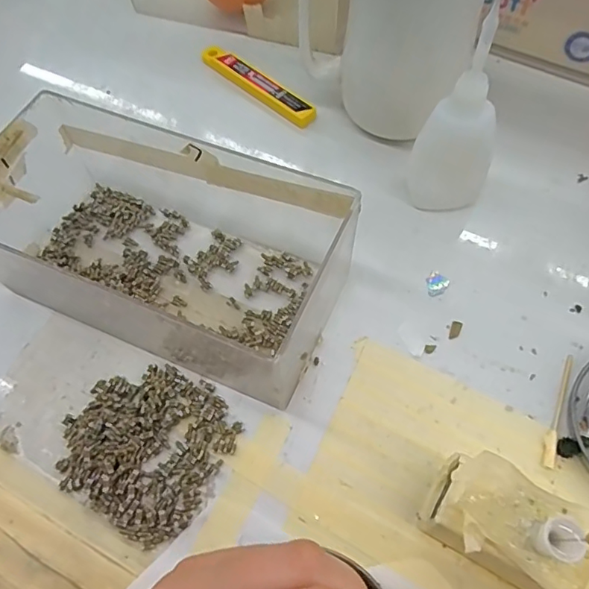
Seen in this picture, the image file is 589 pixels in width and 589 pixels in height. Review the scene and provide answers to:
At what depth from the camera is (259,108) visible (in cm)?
35.4

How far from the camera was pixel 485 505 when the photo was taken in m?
0.201

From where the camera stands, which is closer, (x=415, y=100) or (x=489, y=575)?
(x=489, y=575)

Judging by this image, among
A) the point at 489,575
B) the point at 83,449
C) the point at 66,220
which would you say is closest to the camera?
the point at 489,575

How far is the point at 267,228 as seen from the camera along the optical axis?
29.9 cm

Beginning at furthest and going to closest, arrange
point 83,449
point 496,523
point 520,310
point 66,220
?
1. point 66,220
2. point 520,310
3. point 83,449
4. point 496,523

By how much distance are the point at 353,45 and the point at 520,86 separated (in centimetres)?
12.5

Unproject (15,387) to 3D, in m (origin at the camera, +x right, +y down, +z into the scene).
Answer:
(-0.144, 0.048, 0.269)

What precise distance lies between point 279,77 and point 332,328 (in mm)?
192

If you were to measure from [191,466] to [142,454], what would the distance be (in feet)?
0.079

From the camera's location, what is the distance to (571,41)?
342 mm

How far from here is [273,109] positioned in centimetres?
35.0

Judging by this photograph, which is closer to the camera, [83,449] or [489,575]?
[489,575]

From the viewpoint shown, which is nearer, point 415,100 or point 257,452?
point 257,452

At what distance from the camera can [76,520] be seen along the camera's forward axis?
0.768 feet

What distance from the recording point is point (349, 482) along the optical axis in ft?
0.783

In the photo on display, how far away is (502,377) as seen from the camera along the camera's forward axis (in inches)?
10.20

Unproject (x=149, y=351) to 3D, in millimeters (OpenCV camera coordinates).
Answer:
(-76, 30, 273)

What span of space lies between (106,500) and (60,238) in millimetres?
153

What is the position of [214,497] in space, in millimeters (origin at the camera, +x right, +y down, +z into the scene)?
(-37, 93, 237)

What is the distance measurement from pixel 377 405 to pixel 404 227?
0.356 feet

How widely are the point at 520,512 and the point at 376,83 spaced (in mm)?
238

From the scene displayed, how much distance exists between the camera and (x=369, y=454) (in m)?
0.244
